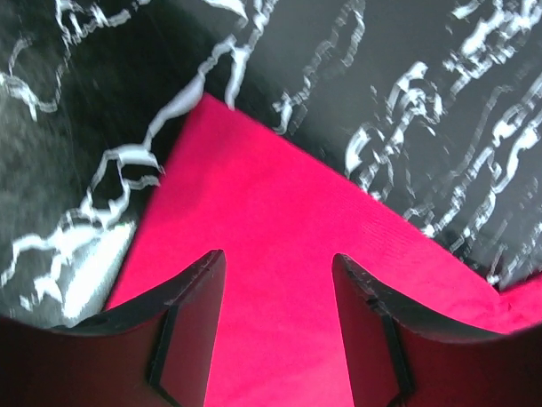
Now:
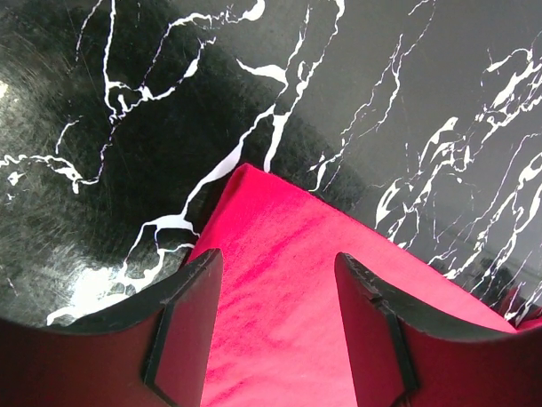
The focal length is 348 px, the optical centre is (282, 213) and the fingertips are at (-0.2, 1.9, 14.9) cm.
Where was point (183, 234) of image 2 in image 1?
[149, 170]
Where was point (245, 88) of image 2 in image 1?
[203, 18]
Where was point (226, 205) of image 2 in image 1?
[190, 140]
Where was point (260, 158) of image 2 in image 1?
[221, 92]
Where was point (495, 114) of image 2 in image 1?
[466, 64]
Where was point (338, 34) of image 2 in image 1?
out of view
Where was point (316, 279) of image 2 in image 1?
[289, 224]
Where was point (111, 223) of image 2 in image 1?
[72, 150]
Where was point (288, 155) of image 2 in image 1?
[250, 91]
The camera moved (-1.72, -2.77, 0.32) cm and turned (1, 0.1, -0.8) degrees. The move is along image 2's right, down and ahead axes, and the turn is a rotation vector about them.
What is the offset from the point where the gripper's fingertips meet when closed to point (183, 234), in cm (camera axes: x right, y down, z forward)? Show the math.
Match in image 1: (149, 170)
Lens distortion: small
Corrected for the turn = (149, 170) rotated by (-1, -0.1, 0.8) degrees = (149, 174)
Disparity in y = 174 - 234 = -60 px
Pixels from centre = 174 - 213 = -39 px
Depth = (focal length * move down - pixels from centre * move ahead) / disparity = (348 * (-2.77) - (-39) * 0.32) / (-60) = (-963.96 - (-12.48)) / (-60) = -951.48 / (-60) = 15.9 cm
Right of the camera = (x - centre x) * depth / focal length = (183 - 282) * 15.9 / 348 = -4.5 cm
Down from the camera = (y - centre y) * depth / focal length = (234 - 213) * 15.9 / 348 = 1.0 cm
Offset = (right, down, depth) - fingertips = (-4.5, 1.0, 15.9) - (-0.2, 1.9, 14.9) = (-4.3, -0.9, 1.0) cm
Between the fingers? maybe
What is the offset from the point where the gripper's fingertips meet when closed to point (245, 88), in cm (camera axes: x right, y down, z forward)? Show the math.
Match in image 1: (203, 18)
Lens distortion: small
Corrected for the turn = (203, 18) rotated by (-1, -0.1, 0.8) degrees = (206, 25)
Disparity in y = 25 - 88 = -63 px
Pixels from centre = 25 - 213 = -188 px
Depth = (focal length * move down - pixels from centre * move ahead) / disparity = (348 * (-2.77) - (-188) * 0.32) / (-63) = (-963.96 - (-60.16)) / (-63) = -903.8 / (-63) = 14.3 cm
Right of the camera = (x - centre x) * depth / focal length = (245 - 282) * 14.3 / 348 = -1.5 cm
Down from the camera = (y - centre y) * depth / focal length = (88 - 213) * 14.3 / 348 = -5.1 cm
Offset = (right, down, depth) - fingertips = (-1.5, -5.1, 14.3) - (-0.2, 1.9, 14.9) = (-1.3, -7.0, -0.6) cm
Between the fingers? no
